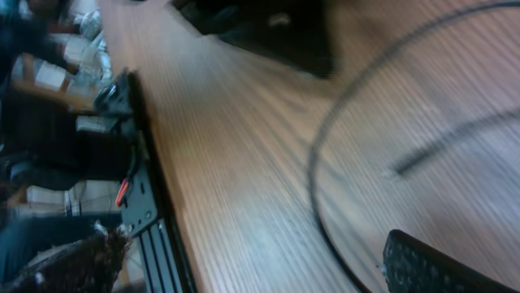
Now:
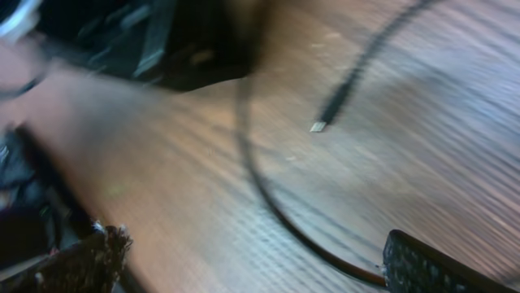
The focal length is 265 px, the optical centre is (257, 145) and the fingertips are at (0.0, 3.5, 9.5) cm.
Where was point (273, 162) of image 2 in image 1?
[336, 184]
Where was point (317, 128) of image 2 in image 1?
[386, 174]
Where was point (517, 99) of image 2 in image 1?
out of view
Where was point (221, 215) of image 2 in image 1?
[273, 209]
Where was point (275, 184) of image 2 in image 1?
[330, 201]
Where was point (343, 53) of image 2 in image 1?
[433, 126]
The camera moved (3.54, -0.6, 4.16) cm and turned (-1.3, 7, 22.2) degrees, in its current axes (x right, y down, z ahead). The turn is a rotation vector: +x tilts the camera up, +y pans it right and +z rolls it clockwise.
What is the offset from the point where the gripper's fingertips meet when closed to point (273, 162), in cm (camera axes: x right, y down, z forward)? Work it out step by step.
In image 1: (336, 184)
Lens distortion: small
Without the rotation = (336, 184) rotated by (1.3, -7, -22.2) degrees = (310, 151)
Shift in x = 310 − 273 = 37 px
Pixels from centre = 310 − 257 = 53 px
Depth = (focal length × move right − pixels from centre × move ahead) ÷ shift = (265 × 3.54 − 53 × 4.16) ÷ 37 = (938.1 − 220.48) ÷ 37 = 717.62 ÷ 37 = 19.4 cm
Right of the camera = (x − centre x) × depth ÷ focal length = (273 − 257) × 19.4 ÷ 265 = 1.2 cm
Down from the camera = (y − centre y) × depth ÷ focal length = (162 − 145) × 19.4 ÷ 265 = 1.2 cm
From the fingertips = (right, down, depth) − fingertips = (1.2, 1.2, 19.4) − (0.0, 3.5, 9.5) = (1.2, -2.3, 9.9) cm
Would closing now pinch that exact spot? no
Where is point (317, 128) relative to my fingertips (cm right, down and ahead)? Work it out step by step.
In image 1: (386, 174)
Lens distortion: small
Without the rotation = (386, 174) rotated by (1.3, -7, -22.2) degrees = (349, 124)
Shift in x = 349 − 317 = 32 px
Pixels from centre = 349 − 257 = 92 px
Depth = (focal length × move right − pixels from centre × move ahead) ÷ shift = (265 × 3.54 − 92 × 4.16) ÷ 32 = (938.1 − 382.72) ÷ 32 = 555.38 ÷ 32 = 17.4 cm
Right of the camera = (x − centre x) × depth ÷ focal length = (317 − 257) × 17.4 ÷ 265 = 3.9 cm
Down from the camera = (y − centre y) × depth ÷ focal length = (128 − 145) × 17.4 ÷ 265 = -1.1 cm
From the fingertips = (right, down, depth) − fingertips = (3.9, -1.1, 17.4) − (0.0, 3.5, 9.5) = (3.9, -4.6, 7.9) cm
Would closing now pinch that exact spot? no
